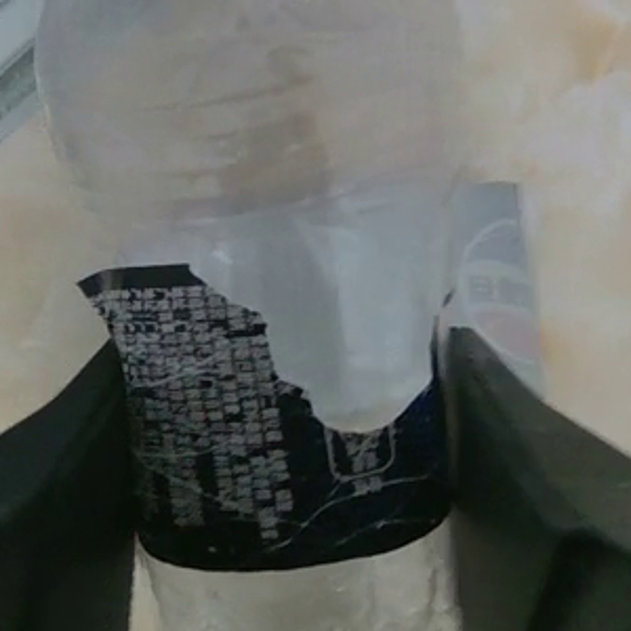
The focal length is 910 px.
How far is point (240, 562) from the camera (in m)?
0.120
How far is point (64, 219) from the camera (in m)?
0.168
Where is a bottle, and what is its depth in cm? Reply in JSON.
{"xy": [247, 47], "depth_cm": 11.7}
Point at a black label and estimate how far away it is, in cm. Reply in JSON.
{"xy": [272, 493], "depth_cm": 11.7}
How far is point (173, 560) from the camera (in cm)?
12.2
